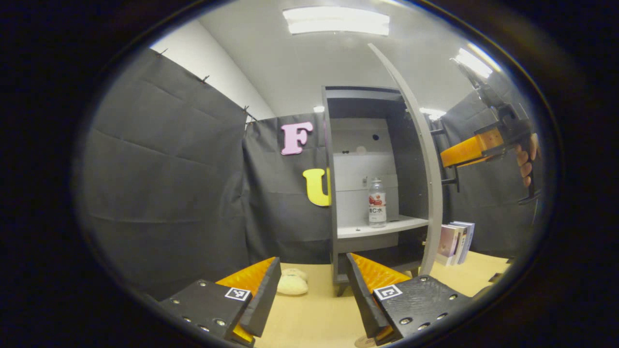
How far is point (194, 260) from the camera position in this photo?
1.854 ft

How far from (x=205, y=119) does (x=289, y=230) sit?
3.543ft

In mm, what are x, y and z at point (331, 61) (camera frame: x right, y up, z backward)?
(331, 1944, -1667)

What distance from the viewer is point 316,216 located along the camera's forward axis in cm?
106.4

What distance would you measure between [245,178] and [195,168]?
472 millimetres

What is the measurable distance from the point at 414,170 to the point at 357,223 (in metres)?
0.37

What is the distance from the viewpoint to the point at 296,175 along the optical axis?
46.81 inches

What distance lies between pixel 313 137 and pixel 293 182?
0.48 metres

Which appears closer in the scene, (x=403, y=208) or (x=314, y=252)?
(x=403, y=208)

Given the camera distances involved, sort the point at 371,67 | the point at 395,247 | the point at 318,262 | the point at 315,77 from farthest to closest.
the point at 315,77 → the point at 371,67 → the point at 318,262 → the point at 395,247

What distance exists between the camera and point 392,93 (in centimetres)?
54.4

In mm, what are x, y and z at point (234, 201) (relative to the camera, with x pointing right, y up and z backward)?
(-547, -212, -1029)

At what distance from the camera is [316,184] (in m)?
1.15

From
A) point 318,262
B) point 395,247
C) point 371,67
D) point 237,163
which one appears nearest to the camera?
point 395,247

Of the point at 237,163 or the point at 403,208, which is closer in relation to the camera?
the point at 403,208

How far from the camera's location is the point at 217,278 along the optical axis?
65.7cm

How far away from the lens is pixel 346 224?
25.38 inches

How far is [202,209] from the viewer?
751 millimetres

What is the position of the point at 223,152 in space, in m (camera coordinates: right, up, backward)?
(-0.641, 0.198, -1.013)

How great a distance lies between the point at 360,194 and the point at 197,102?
1.22 m

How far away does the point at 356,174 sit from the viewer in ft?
2.54

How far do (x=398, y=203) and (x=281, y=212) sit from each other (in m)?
0.78

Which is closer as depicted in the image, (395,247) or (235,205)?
(395,247)
